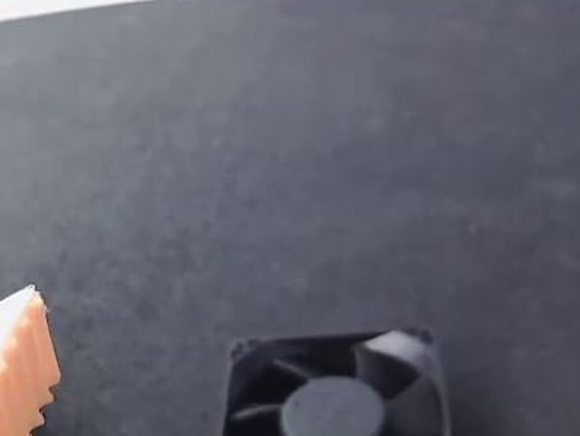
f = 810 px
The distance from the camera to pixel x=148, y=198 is 54.7 centimetres.
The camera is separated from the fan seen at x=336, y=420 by 31.6 centimetres.
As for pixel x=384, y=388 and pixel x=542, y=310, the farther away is pixel x=542, y=310.
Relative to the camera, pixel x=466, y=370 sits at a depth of 37.0 centimetres.
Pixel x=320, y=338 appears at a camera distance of 35.8 centimetres.
